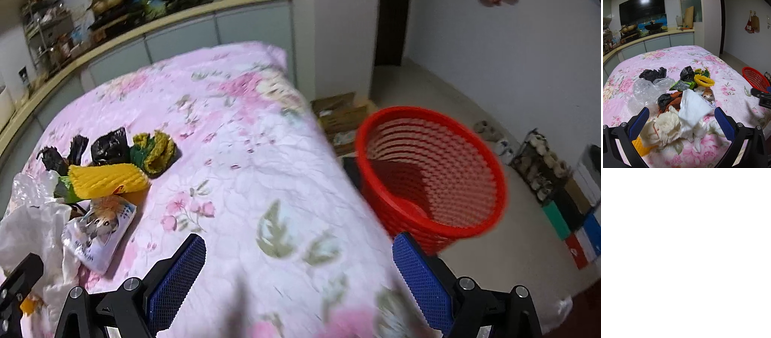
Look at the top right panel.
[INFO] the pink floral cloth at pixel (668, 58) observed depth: 399 mm
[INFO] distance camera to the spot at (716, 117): 101 mm
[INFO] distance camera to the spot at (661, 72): 233 mm
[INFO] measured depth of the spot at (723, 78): 262 mm
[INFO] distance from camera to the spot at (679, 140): 127 mm
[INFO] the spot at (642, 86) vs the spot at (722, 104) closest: the spot at (642, 86)
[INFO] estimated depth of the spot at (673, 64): 351 mm
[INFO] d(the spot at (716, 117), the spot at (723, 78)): 195 mm
